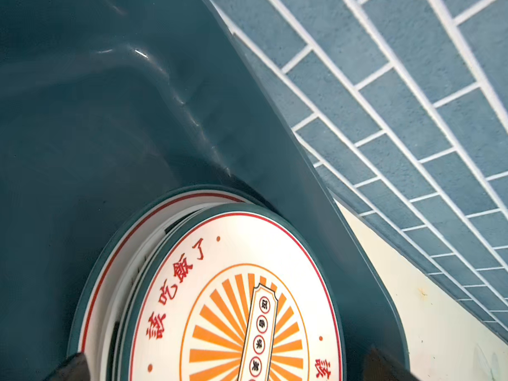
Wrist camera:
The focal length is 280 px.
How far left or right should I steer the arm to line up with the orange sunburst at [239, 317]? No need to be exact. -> Right: 0.01 meters
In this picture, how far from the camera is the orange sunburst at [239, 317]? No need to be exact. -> 0.19 meters
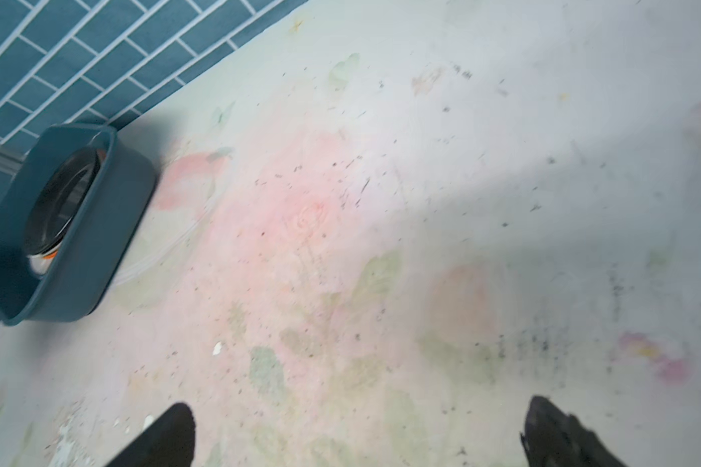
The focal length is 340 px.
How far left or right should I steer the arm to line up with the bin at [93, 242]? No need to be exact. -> Left: 0.30 meters
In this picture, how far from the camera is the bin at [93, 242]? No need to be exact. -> 0.40 meters
